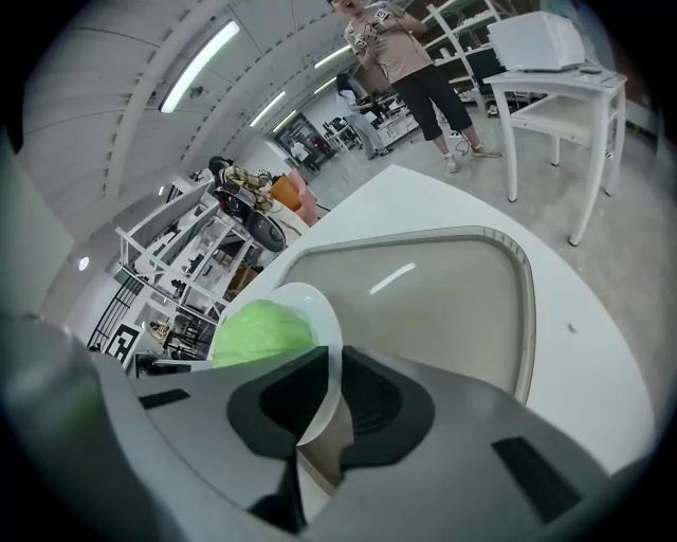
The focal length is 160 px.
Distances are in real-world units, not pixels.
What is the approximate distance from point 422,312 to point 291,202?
2.172 m

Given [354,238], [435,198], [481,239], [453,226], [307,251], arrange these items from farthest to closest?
[307,251]
[354,238]
[435,198]
[453,226]
[481,239]

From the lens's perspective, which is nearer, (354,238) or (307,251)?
(354,238)

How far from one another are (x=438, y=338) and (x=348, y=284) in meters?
0.121

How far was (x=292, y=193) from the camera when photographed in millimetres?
2004

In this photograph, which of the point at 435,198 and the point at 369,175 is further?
the point at 369,175

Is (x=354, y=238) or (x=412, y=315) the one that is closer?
(x=412, y=315)

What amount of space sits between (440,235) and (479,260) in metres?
0.049

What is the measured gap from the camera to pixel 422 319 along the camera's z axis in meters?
0.124

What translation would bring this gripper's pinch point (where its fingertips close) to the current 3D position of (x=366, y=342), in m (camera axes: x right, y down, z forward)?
(0.035, 0.019, 0.039)

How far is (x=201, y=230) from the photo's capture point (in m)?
1.895

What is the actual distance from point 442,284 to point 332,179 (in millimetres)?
4126

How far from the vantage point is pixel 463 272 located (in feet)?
0.393

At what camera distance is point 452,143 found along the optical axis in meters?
1.502

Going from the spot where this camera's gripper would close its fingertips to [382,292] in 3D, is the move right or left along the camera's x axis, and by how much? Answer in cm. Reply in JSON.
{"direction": "right", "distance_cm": 5.5}

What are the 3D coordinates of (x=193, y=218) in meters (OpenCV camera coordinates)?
(-2.008, -0.689, 1.727)

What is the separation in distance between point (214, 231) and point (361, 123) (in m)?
3.111

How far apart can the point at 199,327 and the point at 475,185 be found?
250.57 inches

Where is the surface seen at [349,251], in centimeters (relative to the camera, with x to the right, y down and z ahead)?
(1.9, -2.5, 24.1)

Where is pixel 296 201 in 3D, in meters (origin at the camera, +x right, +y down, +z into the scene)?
(-0.534, -0.876, 1.989)

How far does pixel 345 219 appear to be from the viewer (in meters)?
0.308

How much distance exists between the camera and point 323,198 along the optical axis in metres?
3.191

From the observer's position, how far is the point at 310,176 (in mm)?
4969

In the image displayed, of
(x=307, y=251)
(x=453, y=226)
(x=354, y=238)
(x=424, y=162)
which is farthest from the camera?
(x=424, y=162)

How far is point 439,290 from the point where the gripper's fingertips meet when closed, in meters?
0.105

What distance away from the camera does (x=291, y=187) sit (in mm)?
2022

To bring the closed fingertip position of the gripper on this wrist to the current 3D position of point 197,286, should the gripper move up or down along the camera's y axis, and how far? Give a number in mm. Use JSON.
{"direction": "down", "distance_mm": 143}
